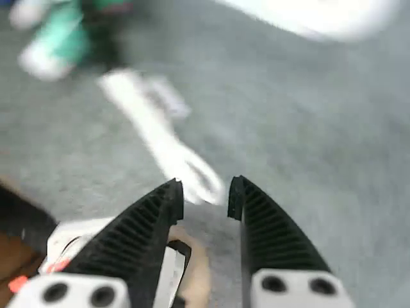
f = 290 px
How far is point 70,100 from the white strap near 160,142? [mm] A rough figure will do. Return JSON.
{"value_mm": 57}
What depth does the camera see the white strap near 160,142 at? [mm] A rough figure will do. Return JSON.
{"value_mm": 177}
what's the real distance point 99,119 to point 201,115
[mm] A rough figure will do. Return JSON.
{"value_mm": 60}
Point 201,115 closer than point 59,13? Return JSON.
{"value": false}
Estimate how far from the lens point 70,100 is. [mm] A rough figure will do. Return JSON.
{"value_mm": 168}
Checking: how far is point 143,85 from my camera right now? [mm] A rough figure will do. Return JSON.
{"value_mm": 162}
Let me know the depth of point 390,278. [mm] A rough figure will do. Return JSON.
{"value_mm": 217}
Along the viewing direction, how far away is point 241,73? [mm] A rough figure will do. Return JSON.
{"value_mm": 156}
